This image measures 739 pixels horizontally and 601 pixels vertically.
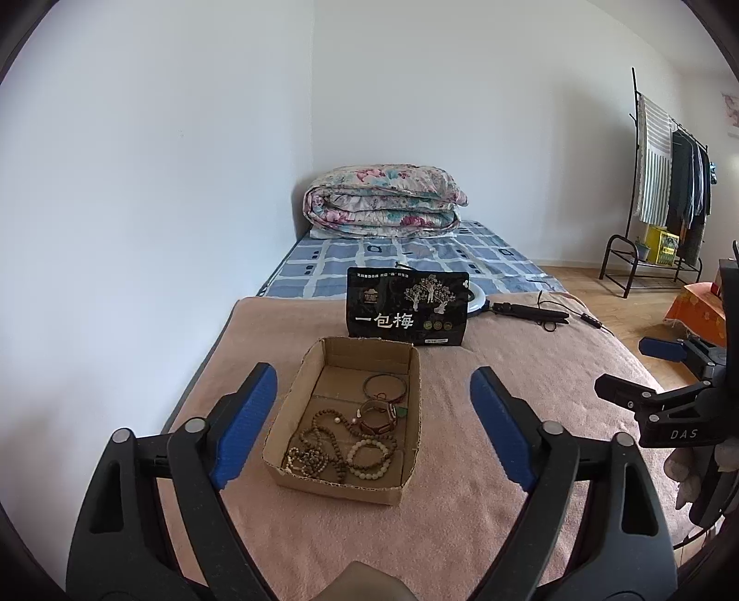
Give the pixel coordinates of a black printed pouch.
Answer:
(407,308)

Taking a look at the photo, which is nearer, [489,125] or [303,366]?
[303,366]

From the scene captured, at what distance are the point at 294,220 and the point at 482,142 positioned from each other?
4.060ft

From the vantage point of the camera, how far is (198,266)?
49.3cm

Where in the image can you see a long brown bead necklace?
[319, 444]

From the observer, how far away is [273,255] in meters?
0.968

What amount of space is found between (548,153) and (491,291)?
1.454m

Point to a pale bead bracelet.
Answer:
(367, 458)

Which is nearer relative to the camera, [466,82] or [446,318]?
[446,318]

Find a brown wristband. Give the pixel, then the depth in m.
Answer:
(379, 416), 0.396 m

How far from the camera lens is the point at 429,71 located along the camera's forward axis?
1.307m

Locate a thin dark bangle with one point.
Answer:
(386, 386)

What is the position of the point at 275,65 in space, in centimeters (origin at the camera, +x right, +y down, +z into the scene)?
(-34.6, -81.4, 74.5)

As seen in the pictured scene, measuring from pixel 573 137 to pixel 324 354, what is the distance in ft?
7.084

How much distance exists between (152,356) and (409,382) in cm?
42.4

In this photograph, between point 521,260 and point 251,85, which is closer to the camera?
point 251,85

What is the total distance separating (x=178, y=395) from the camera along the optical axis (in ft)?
1.304

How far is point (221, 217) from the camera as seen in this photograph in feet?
1.880

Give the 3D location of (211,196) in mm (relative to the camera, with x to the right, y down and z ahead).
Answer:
(-343, -205, 521)

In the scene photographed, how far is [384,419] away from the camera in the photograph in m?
0.391

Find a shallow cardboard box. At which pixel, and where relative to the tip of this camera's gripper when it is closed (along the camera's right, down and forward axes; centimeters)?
(289,407), offset (-11.1, 12.3, 22.5)

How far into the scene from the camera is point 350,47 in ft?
4.041

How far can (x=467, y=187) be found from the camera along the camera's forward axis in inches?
64.56
